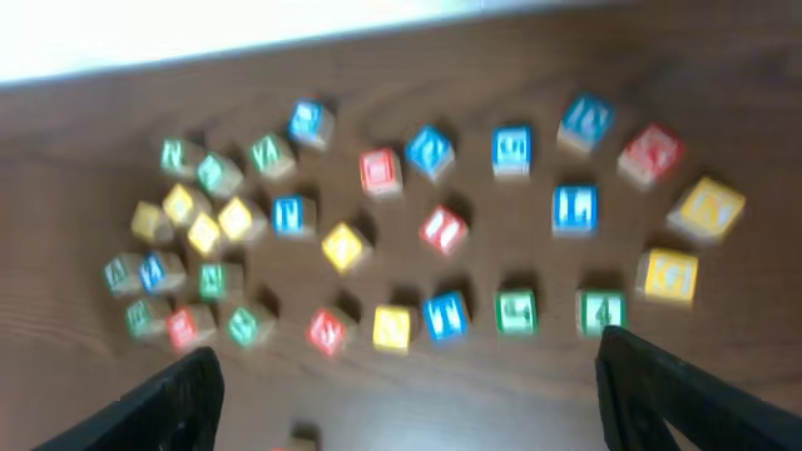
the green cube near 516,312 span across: 2.9 centimeters
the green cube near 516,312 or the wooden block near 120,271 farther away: the wooden block
